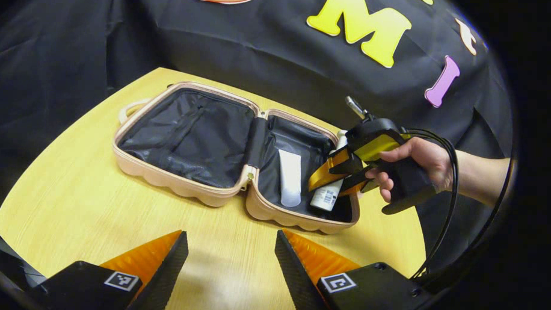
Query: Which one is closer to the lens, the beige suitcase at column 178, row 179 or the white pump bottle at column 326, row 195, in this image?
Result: the beige suitcase
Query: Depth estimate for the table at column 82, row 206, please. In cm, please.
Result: about 15.3 cm
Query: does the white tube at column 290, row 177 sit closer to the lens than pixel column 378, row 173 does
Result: nope
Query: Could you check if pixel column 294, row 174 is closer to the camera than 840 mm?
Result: yep
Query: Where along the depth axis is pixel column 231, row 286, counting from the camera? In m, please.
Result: about 0.199 m
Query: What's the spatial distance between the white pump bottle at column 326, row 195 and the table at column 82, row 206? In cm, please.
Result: about 40.1 cm
